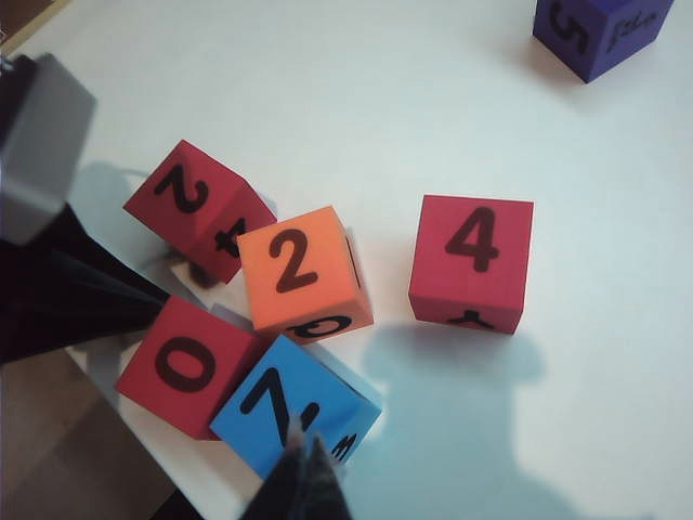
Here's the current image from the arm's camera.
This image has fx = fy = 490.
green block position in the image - green block not found
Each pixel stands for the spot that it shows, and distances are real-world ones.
distance between the point at x=7, y=169 and the point at x=38, y=418 - 119.4 centimeters
